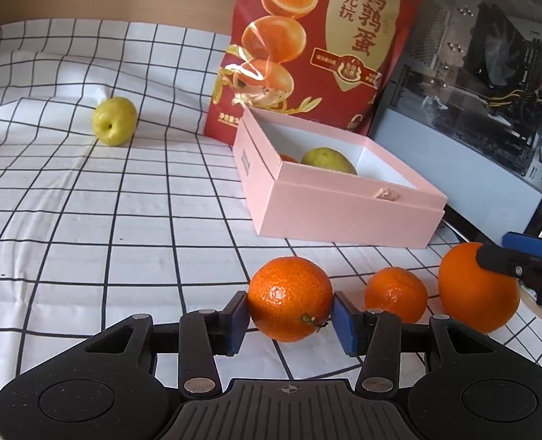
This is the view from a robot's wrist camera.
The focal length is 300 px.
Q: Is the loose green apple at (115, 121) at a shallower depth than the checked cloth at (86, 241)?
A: Nope.
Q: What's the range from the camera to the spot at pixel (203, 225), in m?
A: ~0.24m.
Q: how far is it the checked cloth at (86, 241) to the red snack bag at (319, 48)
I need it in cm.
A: ~37cm.
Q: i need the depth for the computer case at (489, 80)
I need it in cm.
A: ~31cm.
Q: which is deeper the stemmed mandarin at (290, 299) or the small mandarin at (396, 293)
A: The small mandarin.
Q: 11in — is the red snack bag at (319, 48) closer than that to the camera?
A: Nope.
